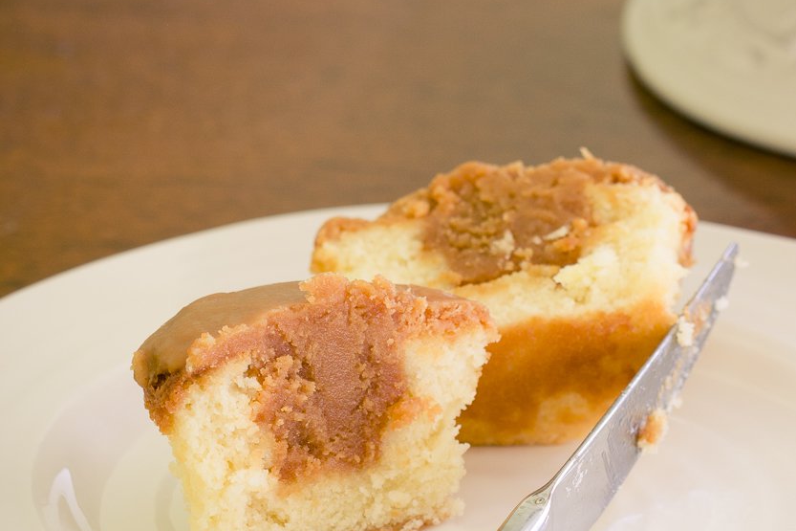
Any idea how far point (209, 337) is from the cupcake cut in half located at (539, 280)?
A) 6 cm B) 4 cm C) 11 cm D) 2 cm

A

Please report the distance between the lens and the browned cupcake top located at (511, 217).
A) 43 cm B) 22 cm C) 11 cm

A

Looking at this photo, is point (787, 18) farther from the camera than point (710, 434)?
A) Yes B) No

A

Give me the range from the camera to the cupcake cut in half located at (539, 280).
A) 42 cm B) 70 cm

A

